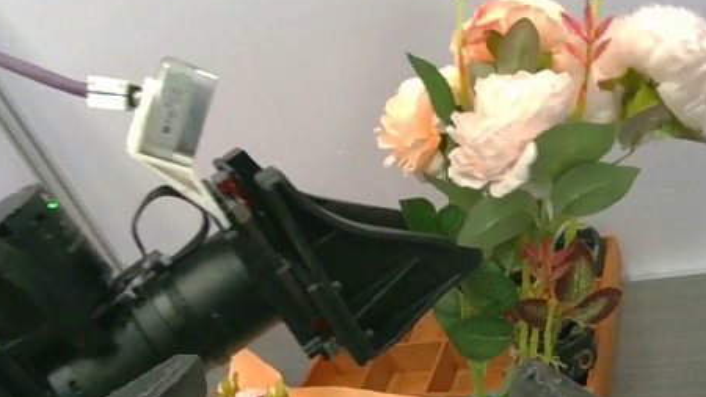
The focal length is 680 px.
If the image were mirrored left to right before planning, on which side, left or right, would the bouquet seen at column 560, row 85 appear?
left
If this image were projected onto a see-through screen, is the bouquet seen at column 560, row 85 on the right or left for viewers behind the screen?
left
